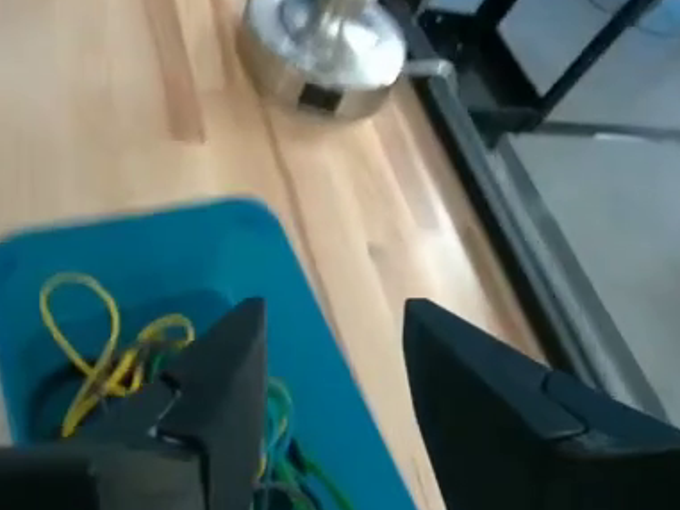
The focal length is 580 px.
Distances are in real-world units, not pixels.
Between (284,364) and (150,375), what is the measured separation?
0.060 m

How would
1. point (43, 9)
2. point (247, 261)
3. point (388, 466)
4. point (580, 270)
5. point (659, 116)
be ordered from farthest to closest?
point (659, 116)
point (580, 270)
point (43, 9)
point (247, 261)
point (388, 466)

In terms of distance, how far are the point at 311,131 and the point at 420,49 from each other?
139mm

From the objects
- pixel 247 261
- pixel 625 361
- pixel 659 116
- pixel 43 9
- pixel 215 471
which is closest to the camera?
pixel 215 471

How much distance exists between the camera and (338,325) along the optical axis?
0.329 m

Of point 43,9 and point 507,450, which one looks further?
point 43,9

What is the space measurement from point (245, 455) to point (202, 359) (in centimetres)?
1.5

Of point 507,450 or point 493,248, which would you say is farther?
point 493,248

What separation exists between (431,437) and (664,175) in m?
2.533

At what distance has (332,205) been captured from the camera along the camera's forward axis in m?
0.376

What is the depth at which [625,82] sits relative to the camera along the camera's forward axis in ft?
8.473

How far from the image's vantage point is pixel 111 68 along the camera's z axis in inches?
14.37

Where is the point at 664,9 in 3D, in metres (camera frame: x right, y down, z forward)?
(1.747, -1.326, 3.203)

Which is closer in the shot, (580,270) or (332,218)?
(332,218)

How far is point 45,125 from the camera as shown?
32.2 centimetres

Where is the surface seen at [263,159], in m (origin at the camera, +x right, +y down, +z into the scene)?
(-0.050, -0.062, 0.374)

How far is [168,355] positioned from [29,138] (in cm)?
15.7

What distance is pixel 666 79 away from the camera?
2743 mm

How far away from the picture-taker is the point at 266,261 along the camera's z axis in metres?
0.277

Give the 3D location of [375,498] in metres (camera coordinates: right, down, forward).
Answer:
(0.013, 0.095, 0.233)

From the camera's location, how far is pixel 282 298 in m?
0.269

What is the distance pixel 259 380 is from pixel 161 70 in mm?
344

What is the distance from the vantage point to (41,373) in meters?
0.253
